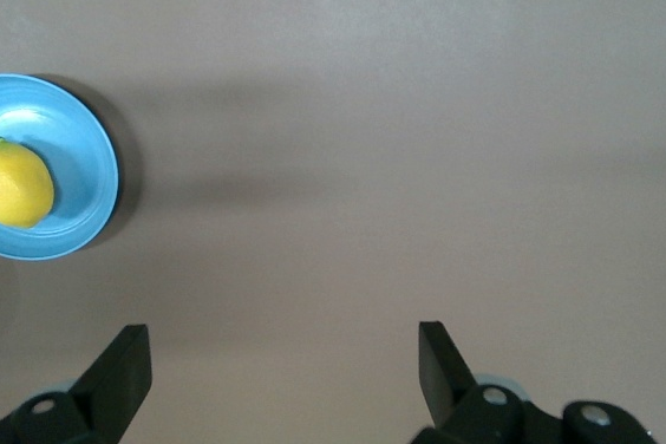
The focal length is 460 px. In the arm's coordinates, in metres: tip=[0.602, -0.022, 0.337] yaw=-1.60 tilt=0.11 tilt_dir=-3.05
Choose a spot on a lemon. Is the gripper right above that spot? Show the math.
Lemon: at (13, 184)
Spot straight below the gripper: (297, 147)
Offset right in the image ≈ -0.271 m
Offset up in the image ≈ -0.020 m
Image right, in the arm's axes = (cos(yaw), sin(yaw)) = (cos(-1.60), sin(-1.60)) = (-0.029, -1.000)
Image up, in the arm's axes = (-sin(yaw), cos(yaw)) = (1.000, -0.029)
Move = offset right × image right + offset up × image up = -0.271 × (-0.029, -1.000) + (-0.020) × (1.000, -0.029) = (-0.012, 0.272) m
Goal = tip + move = (0.602, -0.022) + (-0.012, 0.272) = (0.590, 0.250) m
Distance to move = √((-0.012)² + 0.272²) = 0.272 m
Lined up (within 0.02 m)? 0.272 ≥ 0.02, so no
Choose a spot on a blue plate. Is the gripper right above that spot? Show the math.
Blue plate: at (80, 152)
Spot straight below the gripper: (297, 147)
Offset right in the image ≈ -0.229 m
Offset up in the image ≈ -0.001 m
Image right, in the arm's axes = (cos(yaw), sin(yaw)) = (cos(-1.60), sin(-1.60)) = (-0.029, -1.000)
Image up, in the arm's axes = (-sin(yaw), cos(yaw)) = (1.000, -0.029)
Move = offset right × image right + offset up × image up = -0.229 × (-0.029, -1.000) + (-0.001) × (1.000, -0.029) = (0.006, 0.229) m
Goal = tip + move = (0.602, -0.022) + (0.006, 0.229) = (0.608, 0.207) m
Distance to move = √(0.006² + 0.229²) = 0.229 m
Lined up (within 0.02 m)? 0.229 ≥ 0.02, so no
